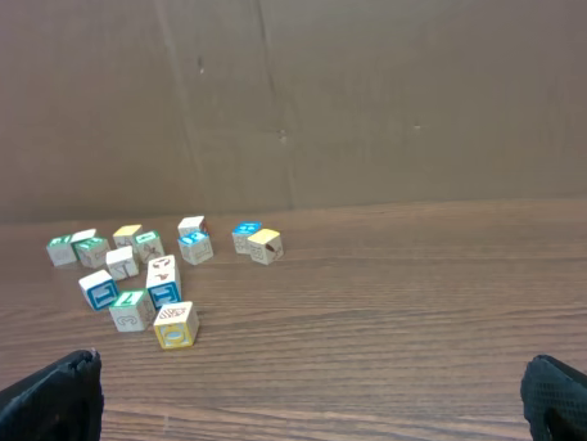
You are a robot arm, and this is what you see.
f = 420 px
camera-to-spot at pixel (x=537, y=171) distance (centimeters): 54.8
the spot at pixel (x=192, y=320) ↔ the spot at pixel (x=235, y=253) distance (centimeters): 16.0
the spot at pixel (x=183, y=193) depth beyond the spot at pixel (x=73, y=414) (centimeters): 61.4
d(the spot at pixel (x=537, y=171), the spot at pixel (x=203, y=346)) (centimeters): 48.3
more distant: the spot at pixel (x=362, y=126) or the spot at pixel (x=192, y=320): spot at pixel (x=362, y=126)
further back: the spot at pixel (x=235, y=253) or the spot at pixel (x=203, y=346): spot at pixel (x=235, y=253)
